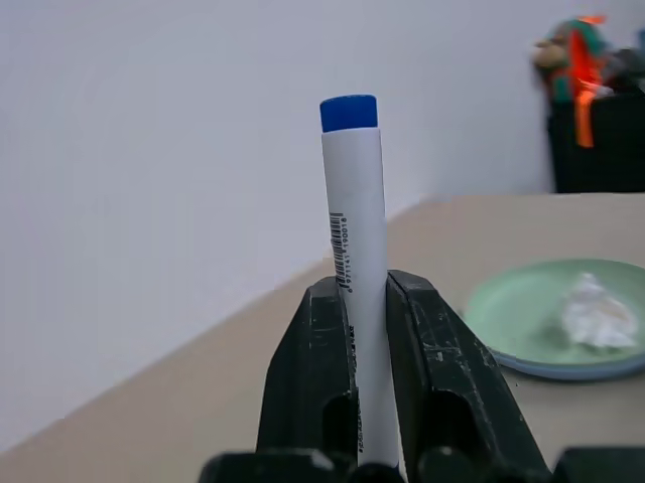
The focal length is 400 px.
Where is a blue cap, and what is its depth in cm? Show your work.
Location: (346, 111)
Endpoints: (320, 115), (376, 109)
Span in the image = sqrt((376 - 320)^2 + (115 - 109)^2) = 56 px
Actual span ≈ 1.3 cm
Distance = focal length * actual span / span in the image = 400 * 1.3 / 56 = 9.3 cm
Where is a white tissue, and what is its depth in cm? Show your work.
Location: (597, 321)
Endpoints: (568, 295), (623, 347)
Span in the image = sqrt((623 - 568)^2 + (347 - 295)^2) = 76 px
Actual span ≈ 6.6 cm
Distance = focal length * actual span / span in the image = 400 * 6.6 / 76 = 34.7 cm
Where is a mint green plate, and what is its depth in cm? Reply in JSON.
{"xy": [511, 312], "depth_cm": 42.9}
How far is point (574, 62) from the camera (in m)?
1.08
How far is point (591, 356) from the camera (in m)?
0.34
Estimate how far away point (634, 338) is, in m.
0.35
